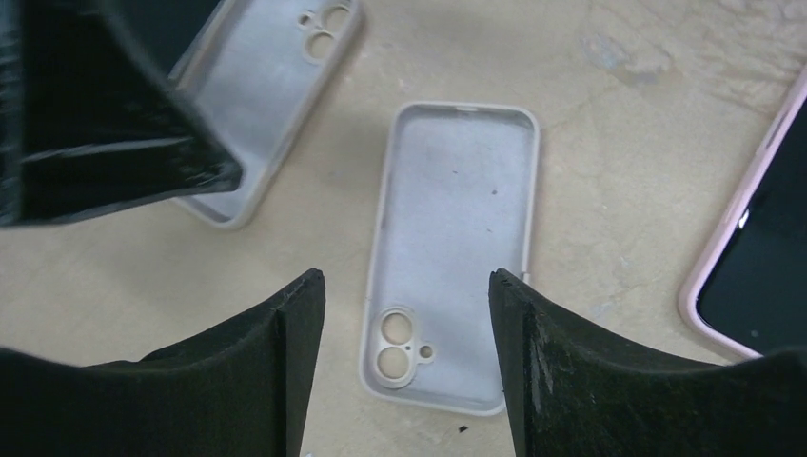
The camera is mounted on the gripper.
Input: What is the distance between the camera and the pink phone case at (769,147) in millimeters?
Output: ~183 millimeters.
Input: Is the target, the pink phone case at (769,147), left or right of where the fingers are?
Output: Right.
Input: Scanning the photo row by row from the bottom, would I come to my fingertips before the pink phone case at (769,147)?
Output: Yes.
